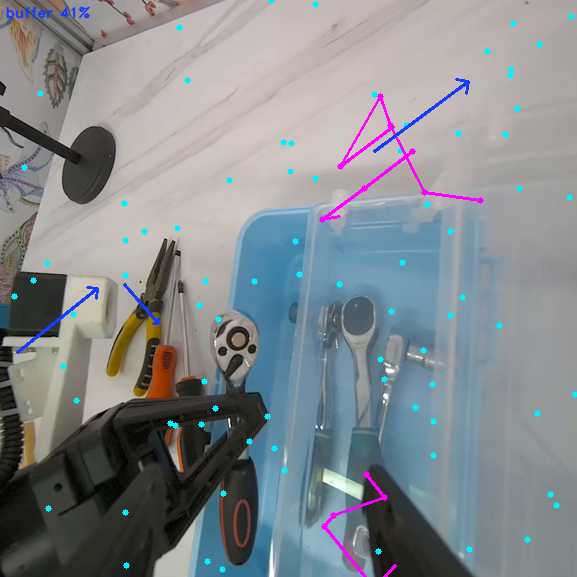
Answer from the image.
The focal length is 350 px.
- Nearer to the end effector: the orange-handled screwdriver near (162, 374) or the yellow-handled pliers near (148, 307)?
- The orange-handled screwdriver
